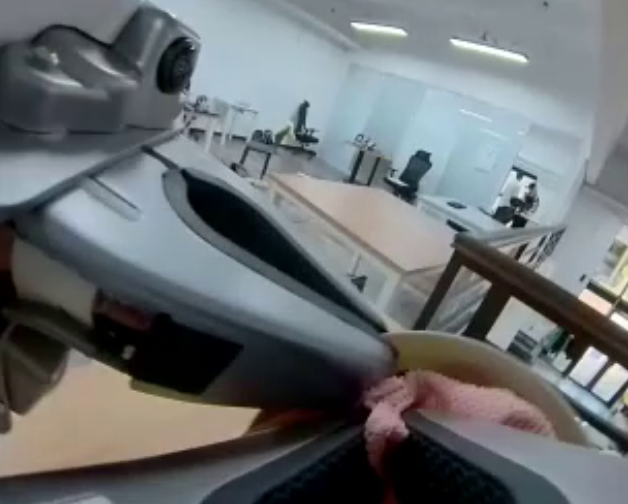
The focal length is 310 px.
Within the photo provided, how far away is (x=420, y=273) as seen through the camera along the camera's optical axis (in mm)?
1203

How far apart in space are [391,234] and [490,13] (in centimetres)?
506.9

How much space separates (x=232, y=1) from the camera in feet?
16.32

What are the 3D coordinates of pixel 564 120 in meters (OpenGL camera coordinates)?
(3.979, 2.219, -3.816)

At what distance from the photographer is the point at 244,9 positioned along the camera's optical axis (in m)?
5.16

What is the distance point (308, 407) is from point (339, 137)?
7198mm

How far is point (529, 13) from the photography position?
3.21 m

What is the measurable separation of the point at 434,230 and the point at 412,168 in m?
4.18

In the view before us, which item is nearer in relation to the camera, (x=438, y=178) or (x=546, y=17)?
(x=546, y=17)

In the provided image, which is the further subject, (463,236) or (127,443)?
(463,236)

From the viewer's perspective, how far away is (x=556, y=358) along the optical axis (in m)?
6.46

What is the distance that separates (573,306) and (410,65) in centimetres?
644.6

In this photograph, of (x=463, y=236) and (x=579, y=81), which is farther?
(x=579, y=81)

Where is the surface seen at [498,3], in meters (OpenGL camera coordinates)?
(2.573, 3.850, -3.426)

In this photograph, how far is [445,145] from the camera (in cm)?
529.6

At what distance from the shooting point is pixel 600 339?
0.54 meters

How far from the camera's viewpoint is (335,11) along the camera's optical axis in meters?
5.60
